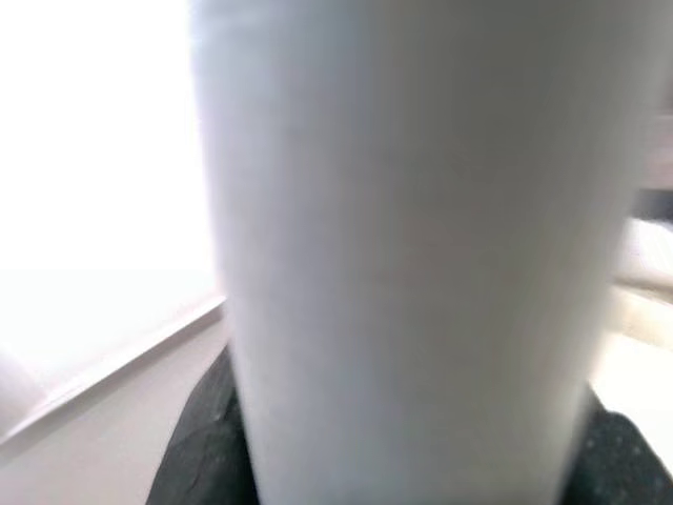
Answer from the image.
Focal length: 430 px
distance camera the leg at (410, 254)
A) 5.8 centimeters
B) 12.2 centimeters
A)
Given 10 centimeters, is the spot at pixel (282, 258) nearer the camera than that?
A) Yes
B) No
A)
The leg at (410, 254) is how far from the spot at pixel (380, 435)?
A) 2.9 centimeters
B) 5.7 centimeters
A)
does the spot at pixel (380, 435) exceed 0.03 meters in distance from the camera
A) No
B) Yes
B)
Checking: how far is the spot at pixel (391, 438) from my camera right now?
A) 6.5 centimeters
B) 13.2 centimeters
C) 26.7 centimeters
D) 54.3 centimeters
A)
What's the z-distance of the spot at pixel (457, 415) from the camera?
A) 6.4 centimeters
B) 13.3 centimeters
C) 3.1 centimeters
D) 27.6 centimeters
A)
